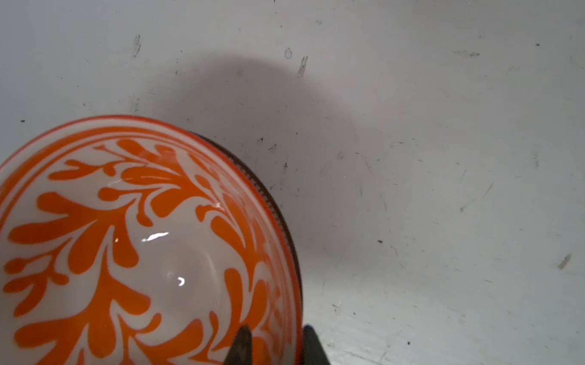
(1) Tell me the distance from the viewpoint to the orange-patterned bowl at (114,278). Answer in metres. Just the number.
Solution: 0.119
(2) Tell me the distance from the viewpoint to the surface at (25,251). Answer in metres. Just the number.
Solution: 0.096
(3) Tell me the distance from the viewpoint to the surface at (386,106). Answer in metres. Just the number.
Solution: 0.155
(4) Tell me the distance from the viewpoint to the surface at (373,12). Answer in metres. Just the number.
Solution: 0.157
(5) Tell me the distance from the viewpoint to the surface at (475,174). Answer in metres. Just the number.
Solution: 0.152
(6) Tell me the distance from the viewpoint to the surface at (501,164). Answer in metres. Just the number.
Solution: 0.152
